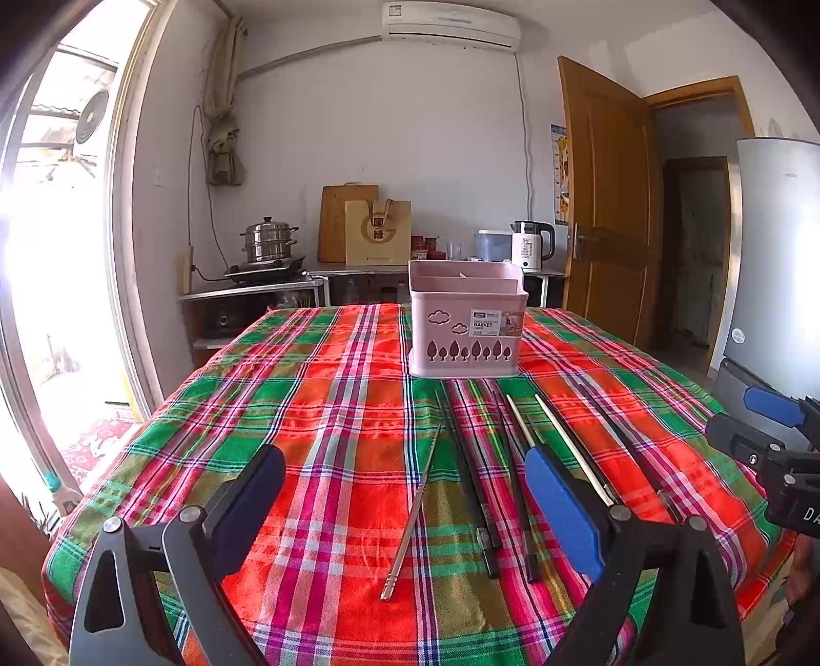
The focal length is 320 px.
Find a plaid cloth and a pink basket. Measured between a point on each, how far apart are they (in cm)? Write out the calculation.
Plaid cloth: at (320, 384), depth ≈ 37.3 cm
Pink basket: at (468, 306), depth ≈ 36.9 cm
Difference across the image ≈ 20.2 cm
Depth difference = 37.3 - 36.9 = 0.4 cm
Straight-line distance = √(difference across the image² + depth difference²) = √(20.2² + 0.4²) = 20.2 cm
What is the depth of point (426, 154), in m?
1.509
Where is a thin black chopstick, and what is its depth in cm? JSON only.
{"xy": [474, 507], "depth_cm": 20.6}
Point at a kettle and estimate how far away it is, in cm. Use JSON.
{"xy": [528, 239], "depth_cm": 128.1}
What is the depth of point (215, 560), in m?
0.052
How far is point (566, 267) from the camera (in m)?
1.382
